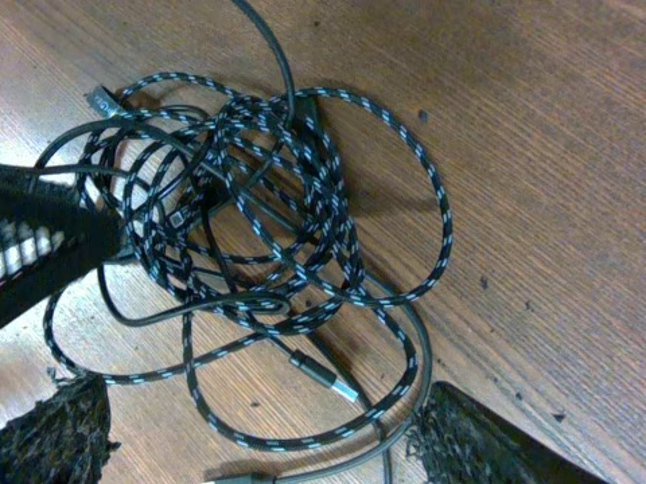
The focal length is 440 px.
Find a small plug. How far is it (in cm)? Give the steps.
Position in the image: (303, 362)
Endpoints: (292, 354), (356, 398)
Span in the image = √((356 - 292)² + (398 - 354)²) = 78 px
Actual span ≈ 3.7 cm
Depth = focal length · actual span / span in the image = 440 · 3.7 / 78 = 20.9 cm
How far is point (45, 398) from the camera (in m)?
0.300
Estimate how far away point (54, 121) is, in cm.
28.8
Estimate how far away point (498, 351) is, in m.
0.192
